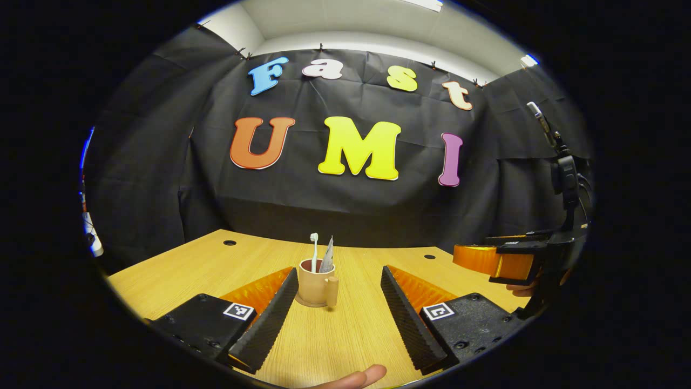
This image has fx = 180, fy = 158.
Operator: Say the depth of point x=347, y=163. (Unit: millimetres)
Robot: 689 mm.
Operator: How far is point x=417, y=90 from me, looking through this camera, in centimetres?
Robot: 72.0 cm.
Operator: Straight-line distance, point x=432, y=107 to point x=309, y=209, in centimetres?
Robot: 86.5 cm.
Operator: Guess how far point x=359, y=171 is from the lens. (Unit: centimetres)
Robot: 69.2 cm.
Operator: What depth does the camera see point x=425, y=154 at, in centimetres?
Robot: 70.1 cm.
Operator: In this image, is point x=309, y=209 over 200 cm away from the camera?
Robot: No.
